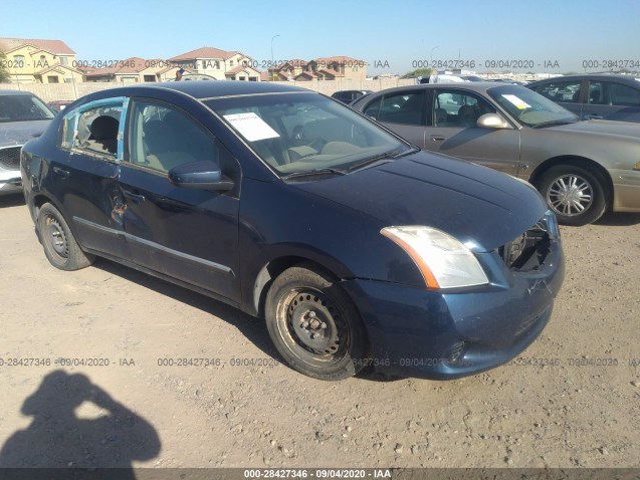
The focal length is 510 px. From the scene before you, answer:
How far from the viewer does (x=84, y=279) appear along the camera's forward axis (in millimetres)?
4490

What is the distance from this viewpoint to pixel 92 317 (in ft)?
12.4

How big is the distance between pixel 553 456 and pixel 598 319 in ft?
4.82

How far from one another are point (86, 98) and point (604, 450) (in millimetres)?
4342

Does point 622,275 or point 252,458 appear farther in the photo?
point 622,275

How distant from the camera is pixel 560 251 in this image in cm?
298

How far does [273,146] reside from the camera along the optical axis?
10.5ft

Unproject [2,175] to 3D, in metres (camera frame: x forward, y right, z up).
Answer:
(6.76, -4.21, 0.86)

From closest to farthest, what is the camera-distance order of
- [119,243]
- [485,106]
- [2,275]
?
[119,243] → [2,275] → [485,106]

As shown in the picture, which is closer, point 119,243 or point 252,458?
point 252,458

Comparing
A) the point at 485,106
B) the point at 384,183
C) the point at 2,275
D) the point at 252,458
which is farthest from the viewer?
the point at 485,106

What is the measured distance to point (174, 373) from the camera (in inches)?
121

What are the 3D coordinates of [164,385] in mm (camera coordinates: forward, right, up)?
(2952, -902, -841)

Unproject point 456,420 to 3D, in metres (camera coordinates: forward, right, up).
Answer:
(2.58, 0.69, -0.91)

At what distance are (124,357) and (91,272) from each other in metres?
1.69

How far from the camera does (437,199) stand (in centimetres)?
279

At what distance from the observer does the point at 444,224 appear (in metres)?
2.56

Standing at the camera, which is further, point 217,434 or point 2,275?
point 2,275

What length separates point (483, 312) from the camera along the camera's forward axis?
7.91 feet

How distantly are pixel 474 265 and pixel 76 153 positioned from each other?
3261 millimetres

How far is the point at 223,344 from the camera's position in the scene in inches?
132

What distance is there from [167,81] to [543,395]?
3.51 m

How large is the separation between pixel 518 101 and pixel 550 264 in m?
3.76
